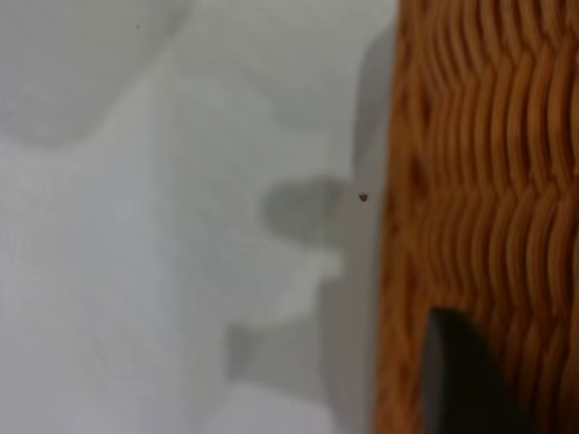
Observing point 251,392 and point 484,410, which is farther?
point 251,392

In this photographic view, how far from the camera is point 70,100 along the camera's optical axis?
11.57 inches

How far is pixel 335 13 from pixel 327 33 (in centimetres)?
1.1

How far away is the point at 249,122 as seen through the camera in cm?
28.7

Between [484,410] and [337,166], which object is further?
[337,166]

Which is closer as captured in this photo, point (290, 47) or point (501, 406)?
point (501, 406)

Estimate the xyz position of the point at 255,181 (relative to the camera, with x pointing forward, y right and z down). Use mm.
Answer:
(287, -21, -22)

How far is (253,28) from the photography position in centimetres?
28.7

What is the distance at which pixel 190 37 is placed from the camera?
28.9 cm

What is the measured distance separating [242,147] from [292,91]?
0.126ft

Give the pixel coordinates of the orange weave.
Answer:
(488,163)

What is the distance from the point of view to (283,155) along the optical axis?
0.936 feet

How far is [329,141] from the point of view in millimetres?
283

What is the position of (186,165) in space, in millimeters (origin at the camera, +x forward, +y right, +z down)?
(289, -57, -30)

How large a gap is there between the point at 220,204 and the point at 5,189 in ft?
0.377

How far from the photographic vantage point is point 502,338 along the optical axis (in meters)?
0.120

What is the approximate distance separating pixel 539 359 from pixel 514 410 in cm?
2.8

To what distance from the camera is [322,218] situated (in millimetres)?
284
